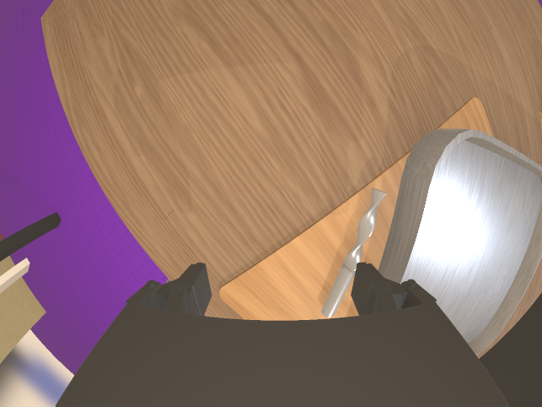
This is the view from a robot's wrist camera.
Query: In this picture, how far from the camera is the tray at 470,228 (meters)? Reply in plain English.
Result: That's 0.127 metres.
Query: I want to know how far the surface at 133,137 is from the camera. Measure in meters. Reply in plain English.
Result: 0.119 metres, roughly.
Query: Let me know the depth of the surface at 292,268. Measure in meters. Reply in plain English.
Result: Approximately 0.140 metres.
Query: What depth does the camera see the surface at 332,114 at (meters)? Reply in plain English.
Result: 0.114 metres or so.
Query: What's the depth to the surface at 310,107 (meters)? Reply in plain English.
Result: Maybe 0.114 metres.
